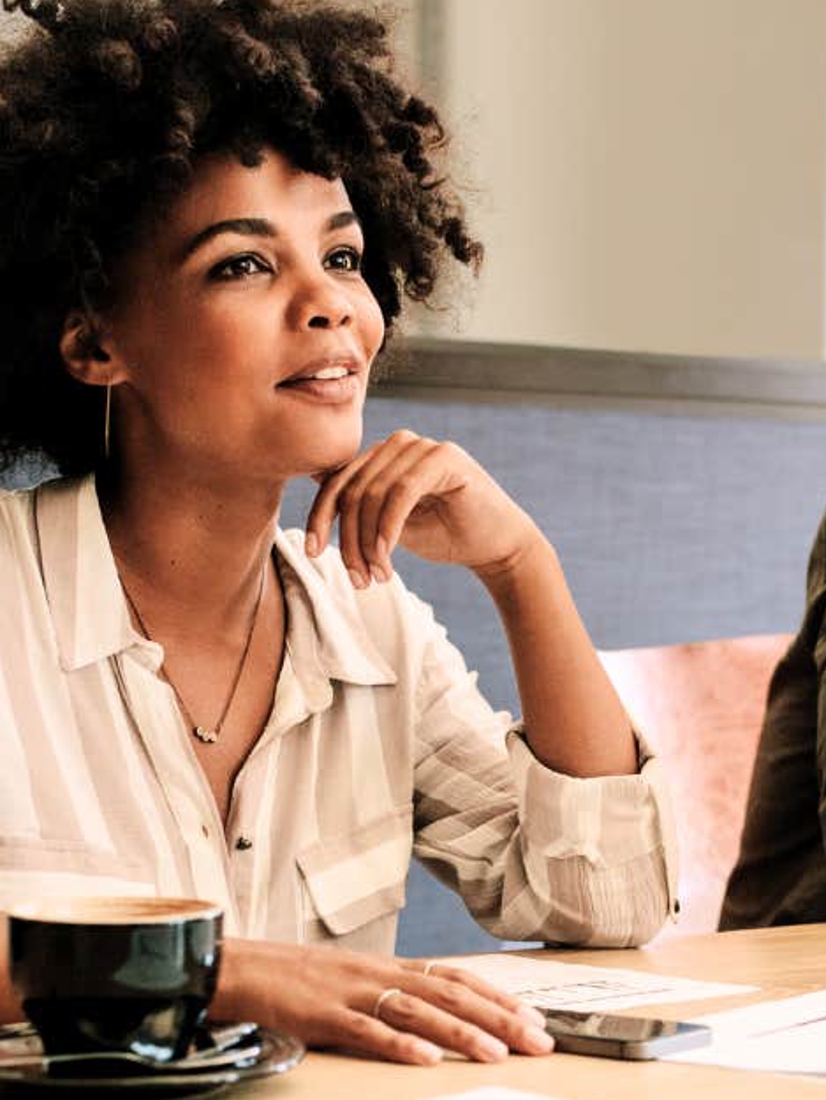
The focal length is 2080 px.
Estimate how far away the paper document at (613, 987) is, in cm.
120.7
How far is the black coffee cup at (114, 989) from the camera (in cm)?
87.2
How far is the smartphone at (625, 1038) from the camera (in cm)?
99.2
